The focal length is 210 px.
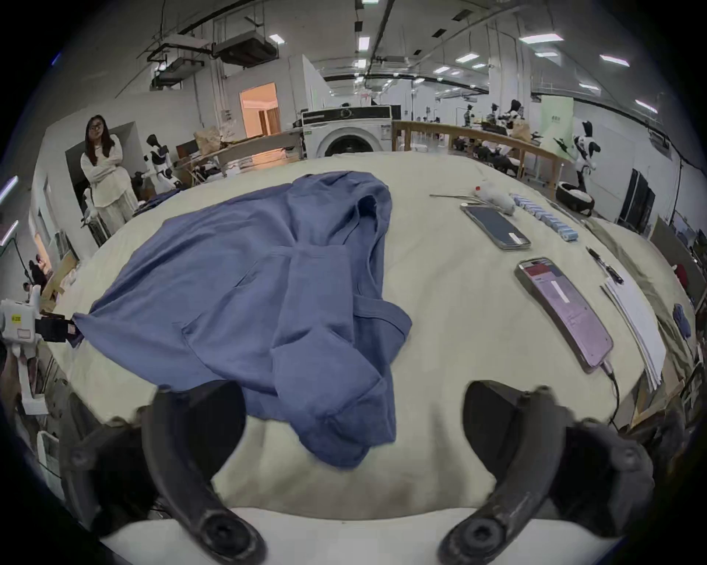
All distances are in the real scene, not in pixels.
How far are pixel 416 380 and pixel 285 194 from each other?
1.312 ft

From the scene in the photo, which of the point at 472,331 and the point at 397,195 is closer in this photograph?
the point at 472,331

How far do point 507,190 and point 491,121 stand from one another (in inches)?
203.66

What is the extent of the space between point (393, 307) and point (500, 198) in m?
0.380

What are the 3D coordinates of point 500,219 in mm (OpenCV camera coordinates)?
(263, -112, 302)

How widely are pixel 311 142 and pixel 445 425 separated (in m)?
1.529

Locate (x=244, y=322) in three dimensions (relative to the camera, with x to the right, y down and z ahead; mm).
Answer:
(-99, 36, 173)

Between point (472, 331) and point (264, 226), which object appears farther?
point (264, 226)

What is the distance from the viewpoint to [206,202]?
548 millimetres

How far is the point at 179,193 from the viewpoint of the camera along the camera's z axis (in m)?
0.869

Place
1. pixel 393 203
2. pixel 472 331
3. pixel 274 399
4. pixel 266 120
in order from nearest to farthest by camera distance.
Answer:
pixel 274 399 → pixel 472 331 → pixel 393 203 → pixel 266 120

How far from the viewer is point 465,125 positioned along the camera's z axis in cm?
438.0

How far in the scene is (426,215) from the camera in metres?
0.327

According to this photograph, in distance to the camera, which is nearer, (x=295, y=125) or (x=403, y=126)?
(x=403, y=126)

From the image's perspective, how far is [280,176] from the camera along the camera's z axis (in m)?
0.634

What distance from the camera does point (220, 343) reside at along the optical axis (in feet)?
0.524

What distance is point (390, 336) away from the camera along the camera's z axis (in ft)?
0.505

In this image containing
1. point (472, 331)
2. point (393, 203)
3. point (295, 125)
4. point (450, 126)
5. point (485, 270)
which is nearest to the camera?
point (472, 331)

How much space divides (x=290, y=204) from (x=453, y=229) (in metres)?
0.272

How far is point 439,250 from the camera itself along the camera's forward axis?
0.826 feet

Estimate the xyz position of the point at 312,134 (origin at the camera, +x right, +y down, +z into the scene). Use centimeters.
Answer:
(-26.7, -97.4, 114.3)

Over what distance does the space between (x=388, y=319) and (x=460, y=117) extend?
7.464 meters

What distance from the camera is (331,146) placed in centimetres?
122.6
